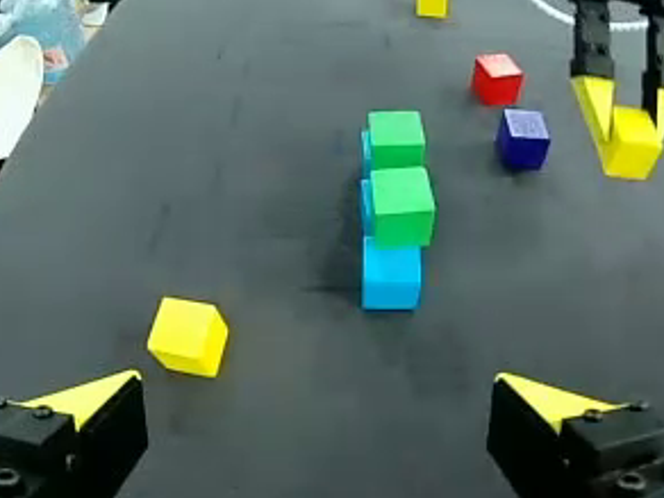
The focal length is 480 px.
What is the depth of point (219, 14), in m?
0.51
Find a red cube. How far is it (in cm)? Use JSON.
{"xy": [499, 80], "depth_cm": 35.3}
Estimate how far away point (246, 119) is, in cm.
38.2
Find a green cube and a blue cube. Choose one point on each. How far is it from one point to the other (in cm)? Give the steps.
Green cube: at (401, 201), depth ≈ 23.8 cm
Blue cube: at (392, 269), depth ≈ 24.6 cm
Difference across the image ≈ 3.6 cm
Depth difference = 24.6 - 23.8 = 0.8 cm
Total distance = sqrt(difference across the image^2 + depth difference^2) = sqrt(3.6^2 + 0.8^2) = 3.7 cm
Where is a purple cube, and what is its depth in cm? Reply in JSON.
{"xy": [524, 139], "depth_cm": 30.4}
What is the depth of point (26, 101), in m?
1.12
